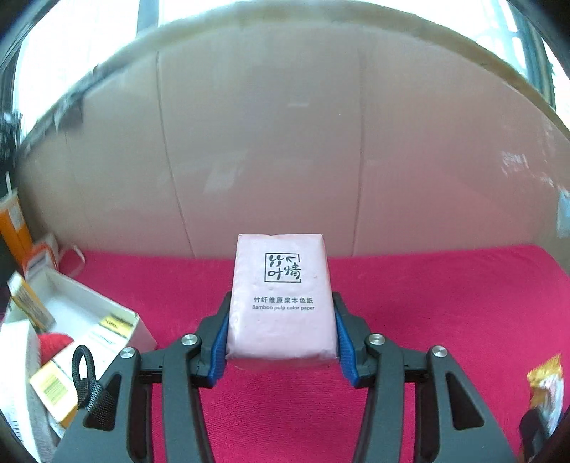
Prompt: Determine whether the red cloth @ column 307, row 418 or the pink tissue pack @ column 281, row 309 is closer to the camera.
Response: the pink tissue pack

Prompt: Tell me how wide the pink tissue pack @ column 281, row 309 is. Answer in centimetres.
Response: 4.2 cm

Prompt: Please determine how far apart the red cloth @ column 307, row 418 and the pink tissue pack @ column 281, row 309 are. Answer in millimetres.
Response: 90 mm

